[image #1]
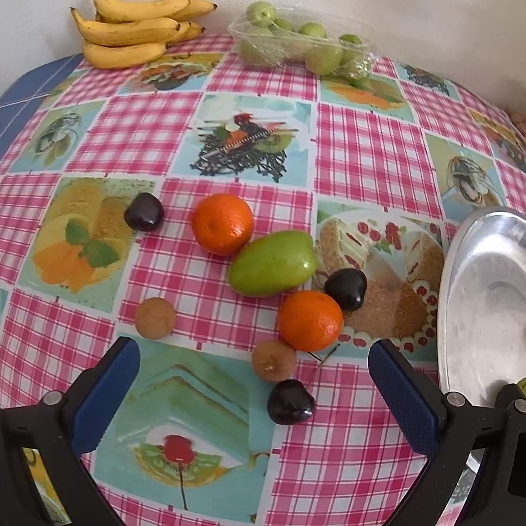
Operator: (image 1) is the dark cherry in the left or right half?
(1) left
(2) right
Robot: 2
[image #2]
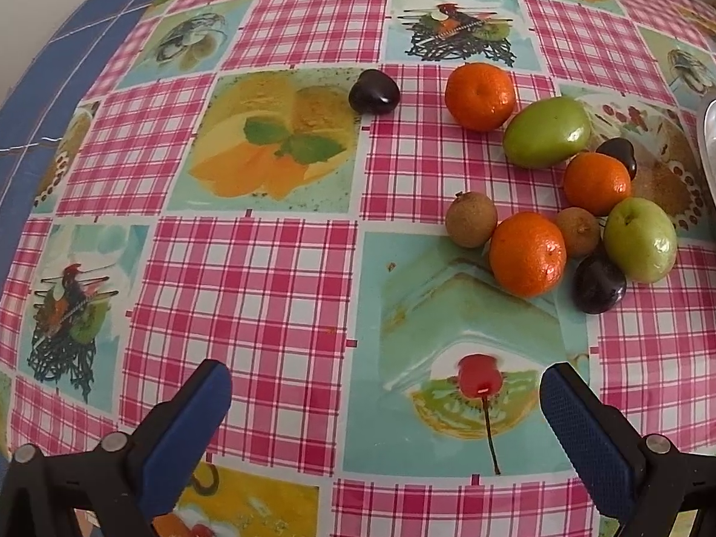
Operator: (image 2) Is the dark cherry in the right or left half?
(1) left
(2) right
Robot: 2
